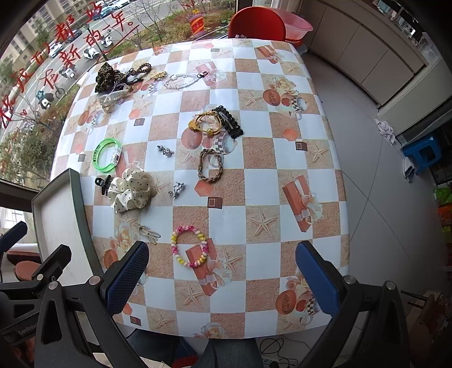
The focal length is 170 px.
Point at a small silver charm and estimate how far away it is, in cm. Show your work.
Position in the image: (176, 189)
Edge pixels: (171, 196), (182, 182)
Size in the image = sqrt((182 - 171)^2 + (196 - 182)^2) = 18 px
True size: about 3.2 cm
Distance = focal length * true size / size in the image = 170 * 3.2 / 18 = 30.2 cm
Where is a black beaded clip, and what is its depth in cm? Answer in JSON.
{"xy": [229, 123], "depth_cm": 32.4}
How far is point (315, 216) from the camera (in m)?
0.289
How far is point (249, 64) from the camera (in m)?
0.366
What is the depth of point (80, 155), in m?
0.323
